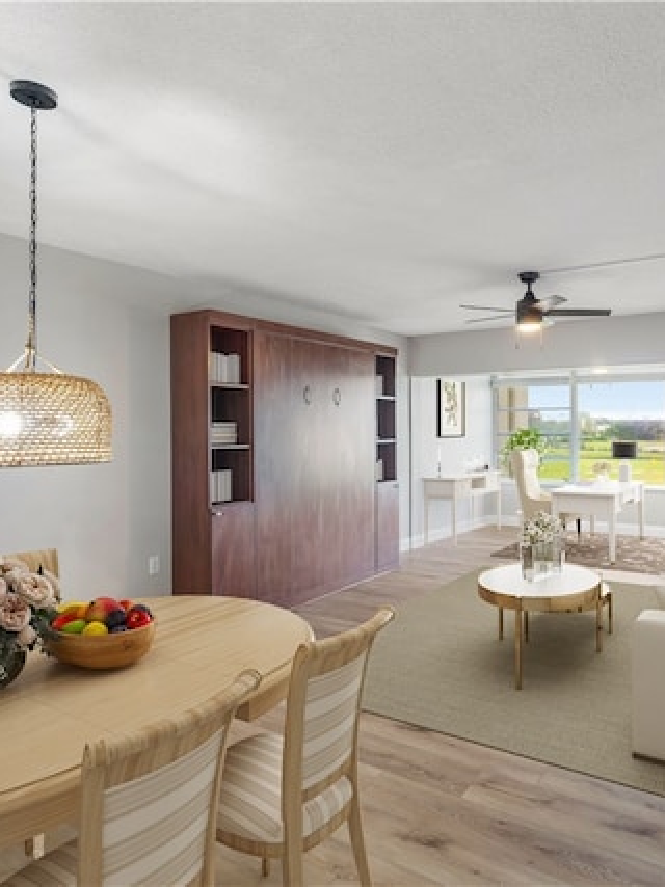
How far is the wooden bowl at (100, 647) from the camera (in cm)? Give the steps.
Edges: (45, 647), (155, 639)
Physical size ≈ 31.8 cm
Size in the image = √((155 − 45)² + (647 − 639)²) = 110 px
Focal length ≈ 610 px
Distance = focal length × physical size / size in the image = 610 × 31.8 / 110 = 176.3 cm
